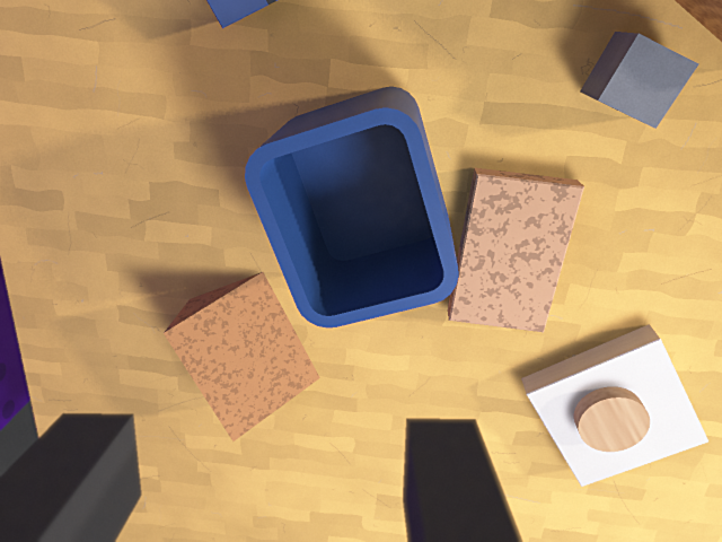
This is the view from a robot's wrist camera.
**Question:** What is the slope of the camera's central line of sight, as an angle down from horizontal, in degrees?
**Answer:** 65

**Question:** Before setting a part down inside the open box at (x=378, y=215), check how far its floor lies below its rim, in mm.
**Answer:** 57

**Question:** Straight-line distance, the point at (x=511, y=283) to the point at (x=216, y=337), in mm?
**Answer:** 151

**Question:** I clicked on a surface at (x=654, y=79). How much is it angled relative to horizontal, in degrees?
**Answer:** 0

